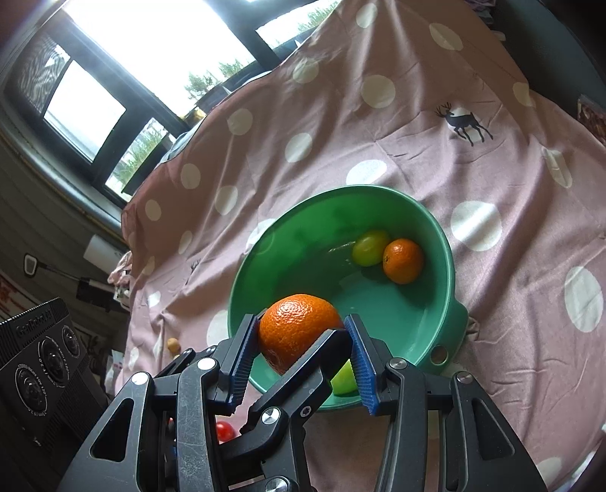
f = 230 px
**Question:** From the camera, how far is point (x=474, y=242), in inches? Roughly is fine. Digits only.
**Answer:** 8

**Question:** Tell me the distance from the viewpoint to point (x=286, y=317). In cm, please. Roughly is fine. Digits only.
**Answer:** 10

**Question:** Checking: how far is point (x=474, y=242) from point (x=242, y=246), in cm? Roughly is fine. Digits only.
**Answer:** 35

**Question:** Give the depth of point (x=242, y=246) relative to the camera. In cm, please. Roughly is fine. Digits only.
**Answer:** 41

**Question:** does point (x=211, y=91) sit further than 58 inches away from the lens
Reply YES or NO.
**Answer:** NO

